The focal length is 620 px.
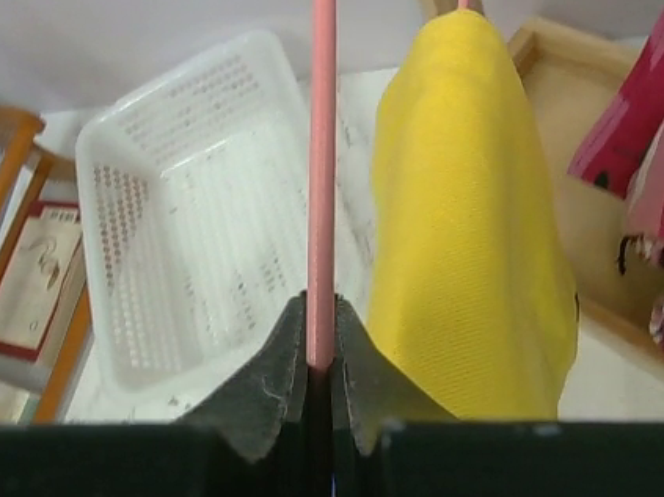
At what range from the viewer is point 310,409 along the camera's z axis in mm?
92

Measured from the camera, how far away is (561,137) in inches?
23.39

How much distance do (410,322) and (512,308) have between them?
0.111 ft

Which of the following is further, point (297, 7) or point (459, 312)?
point (297, 7)

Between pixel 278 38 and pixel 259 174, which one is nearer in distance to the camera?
pixel 278 38

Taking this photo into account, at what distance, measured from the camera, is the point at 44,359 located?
2.258 feet

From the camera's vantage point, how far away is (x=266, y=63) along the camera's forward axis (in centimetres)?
67.1

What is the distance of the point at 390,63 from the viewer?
0.701 metres

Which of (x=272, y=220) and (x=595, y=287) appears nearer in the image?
(x=595, y=287)

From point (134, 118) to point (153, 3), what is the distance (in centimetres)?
13.0

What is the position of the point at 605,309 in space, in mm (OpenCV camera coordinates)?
(216, 48, 486)

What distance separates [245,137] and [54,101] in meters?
0.330

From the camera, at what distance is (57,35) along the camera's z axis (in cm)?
72.3

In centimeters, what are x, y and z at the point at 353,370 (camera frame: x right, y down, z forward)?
(0.3, 1.9, 9.8)

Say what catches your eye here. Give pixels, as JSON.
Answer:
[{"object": "pink hanger", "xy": [321, 83]}]

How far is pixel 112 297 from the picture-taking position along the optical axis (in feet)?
2.013

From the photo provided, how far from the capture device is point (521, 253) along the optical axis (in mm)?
206

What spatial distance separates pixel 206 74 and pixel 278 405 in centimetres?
65.2
